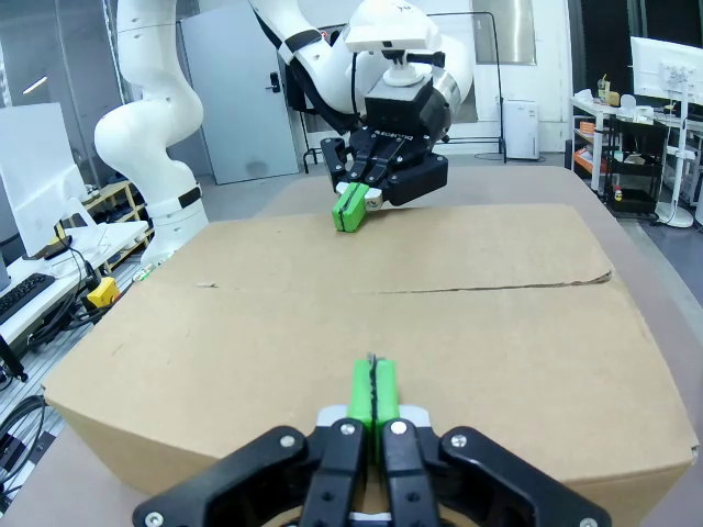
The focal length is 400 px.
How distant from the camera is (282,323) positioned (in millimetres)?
217

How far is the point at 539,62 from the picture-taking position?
3.146 m

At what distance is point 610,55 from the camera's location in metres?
2.852

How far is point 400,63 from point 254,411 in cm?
31.6

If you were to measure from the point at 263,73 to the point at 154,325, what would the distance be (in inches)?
151.38

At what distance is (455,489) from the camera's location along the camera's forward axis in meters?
0.095

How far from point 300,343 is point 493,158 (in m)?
3.843

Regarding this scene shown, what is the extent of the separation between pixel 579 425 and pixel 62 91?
11.352 feet

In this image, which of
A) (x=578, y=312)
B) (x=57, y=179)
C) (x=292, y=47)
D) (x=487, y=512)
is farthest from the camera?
(x=57, y=179)

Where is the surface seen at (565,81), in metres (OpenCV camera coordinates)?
(2.137, -1.917, 3.193)

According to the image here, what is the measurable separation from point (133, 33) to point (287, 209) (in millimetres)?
436

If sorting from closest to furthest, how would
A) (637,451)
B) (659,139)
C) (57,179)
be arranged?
(637,451)
(57,179)
(659,139)

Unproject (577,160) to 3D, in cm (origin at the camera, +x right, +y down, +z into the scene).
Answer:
(176.5, -88.0, 263.4)

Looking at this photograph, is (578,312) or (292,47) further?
(292,47)

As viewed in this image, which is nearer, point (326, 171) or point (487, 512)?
point (487, 512)

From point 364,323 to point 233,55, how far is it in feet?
13.145

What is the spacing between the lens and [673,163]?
2.262 m

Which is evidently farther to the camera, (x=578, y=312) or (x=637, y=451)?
(x=578, y=312)

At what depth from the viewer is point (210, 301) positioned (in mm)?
250

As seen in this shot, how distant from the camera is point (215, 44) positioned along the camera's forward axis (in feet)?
10.829

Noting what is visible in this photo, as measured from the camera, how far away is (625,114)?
198.0cm

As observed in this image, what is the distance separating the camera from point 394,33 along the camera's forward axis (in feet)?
0.958

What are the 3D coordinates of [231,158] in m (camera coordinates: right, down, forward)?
(-1.292, -1.232, 3.964)
